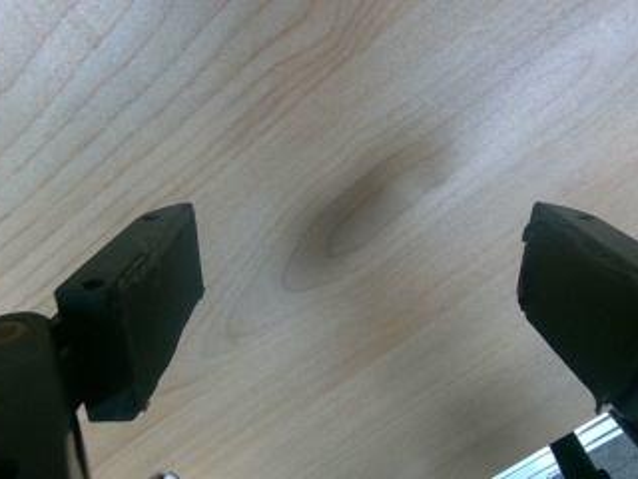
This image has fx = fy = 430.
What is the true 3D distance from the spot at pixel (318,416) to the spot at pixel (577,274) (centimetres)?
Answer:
Roughly 12.9 centimetres.
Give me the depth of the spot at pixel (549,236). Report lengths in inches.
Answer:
Its depth is about 3.7 inches.
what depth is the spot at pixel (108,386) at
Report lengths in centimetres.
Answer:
Somewhere near 7.6 centimetres.
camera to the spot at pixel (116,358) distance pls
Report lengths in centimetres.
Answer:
Roughly 7.4 centimetres.
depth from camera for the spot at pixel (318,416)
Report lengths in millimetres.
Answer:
Roughly 181 millimetres.
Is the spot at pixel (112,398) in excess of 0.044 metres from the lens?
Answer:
yes
